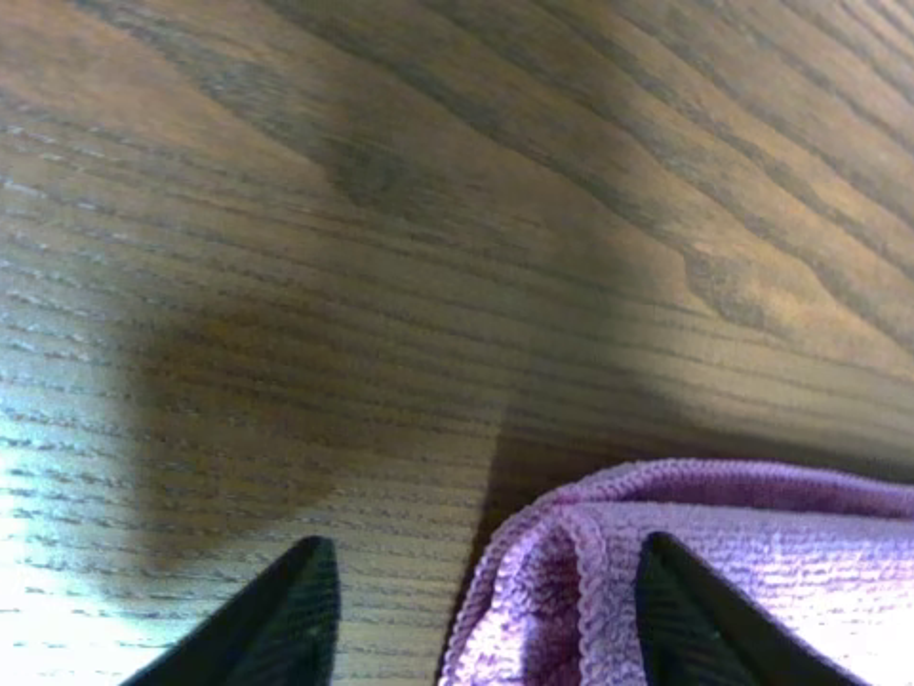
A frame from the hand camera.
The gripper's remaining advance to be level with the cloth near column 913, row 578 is 0.024 meters.
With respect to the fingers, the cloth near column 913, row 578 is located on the right.
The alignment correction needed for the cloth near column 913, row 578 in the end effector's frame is 0.093 meters to the right and 0.029 meters down.
